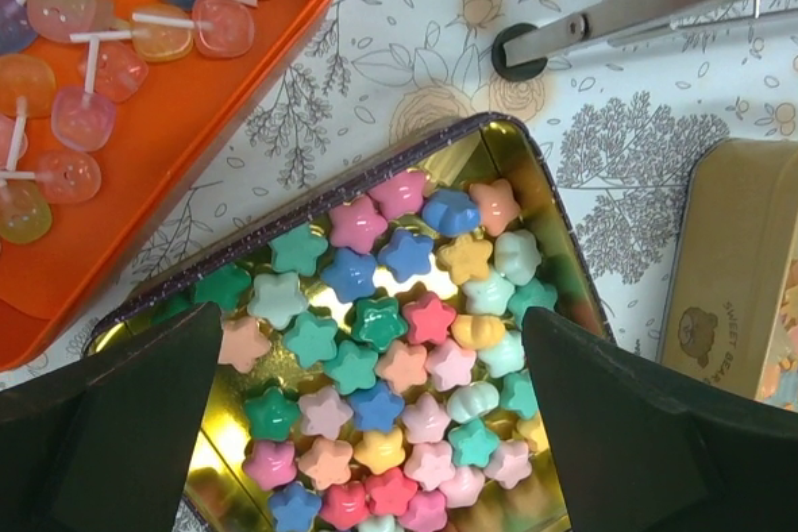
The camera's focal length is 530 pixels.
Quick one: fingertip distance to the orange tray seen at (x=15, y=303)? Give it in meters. 0.153m
